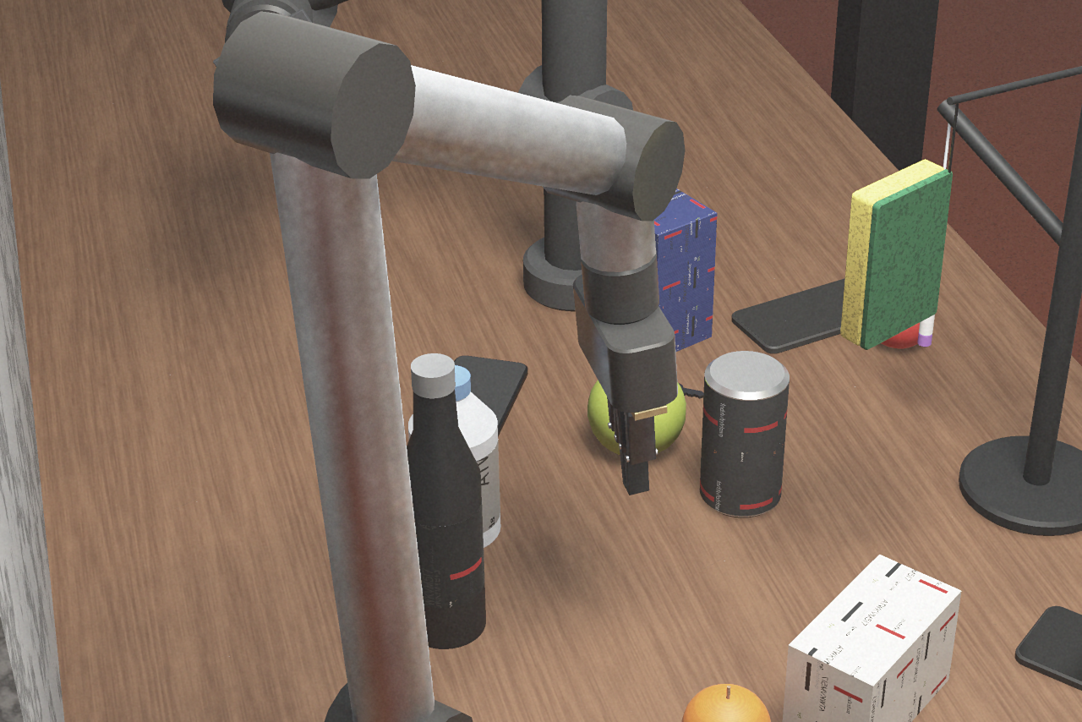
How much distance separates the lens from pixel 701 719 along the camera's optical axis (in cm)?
127.3

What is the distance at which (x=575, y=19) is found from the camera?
1649mm

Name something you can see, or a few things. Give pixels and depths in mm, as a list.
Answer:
- phone (794, 318): 1762 mm
- can (743, 433): 1479 mm

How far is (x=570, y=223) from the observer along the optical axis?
1.76 m

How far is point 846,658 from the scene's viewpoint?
1268mm

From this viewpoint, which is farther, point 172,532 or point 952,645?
point 172,532

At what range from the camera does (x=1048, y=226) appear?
1.43m

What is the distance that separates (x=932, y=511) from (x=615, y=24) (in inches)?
39.13

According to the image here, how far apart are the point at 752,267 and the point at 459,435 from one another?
605mm

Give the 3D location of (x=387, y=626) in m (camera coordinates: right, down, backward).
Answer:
(-0.087, 0.150, -1.080)

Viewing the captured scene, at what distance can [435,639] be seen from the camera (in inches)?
55.13

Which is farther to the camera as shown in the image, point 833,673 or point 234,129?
point 833,673

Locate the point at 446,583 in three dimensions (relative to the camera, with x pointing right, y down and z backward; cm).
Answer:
(-6.8, 16.0, -137.0)

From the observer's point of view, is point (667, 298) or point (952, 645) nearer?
point (952, 645)

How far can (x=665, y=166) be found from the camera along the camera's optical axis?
1200mm

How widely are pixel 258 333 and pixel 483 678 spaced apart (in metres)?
0.51

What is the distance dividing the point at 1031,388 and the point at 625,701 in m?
0.54

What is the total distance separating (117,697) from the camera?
136.7 cm
